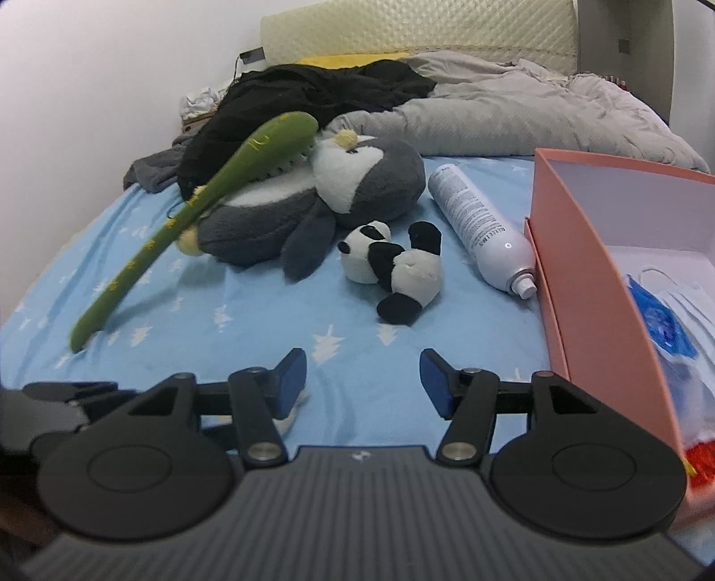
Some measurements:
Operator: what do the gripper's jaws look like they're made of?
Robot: They look like black plastic.
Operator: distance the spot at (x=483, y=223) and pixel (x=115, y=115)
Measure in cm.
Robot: 172.4
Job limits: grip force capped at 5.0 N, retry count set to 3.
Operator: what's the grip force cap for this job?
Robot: 5.0 N
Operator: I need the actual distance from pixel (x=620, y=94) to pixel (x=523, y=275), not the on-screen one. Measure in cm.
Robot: 102.0
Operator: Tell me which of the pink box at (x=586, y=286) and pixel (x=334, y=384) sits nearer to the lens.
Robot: pink box at (x=586, y=286)
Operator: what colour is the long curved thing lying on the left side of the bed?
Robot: It's green.
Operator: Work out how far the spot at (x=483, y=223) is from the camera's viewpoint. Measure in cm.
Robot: 31.7
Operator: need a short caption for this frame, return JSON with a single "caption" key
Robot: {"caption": "Gripper camera view of a bed with soft toys and an open box"}
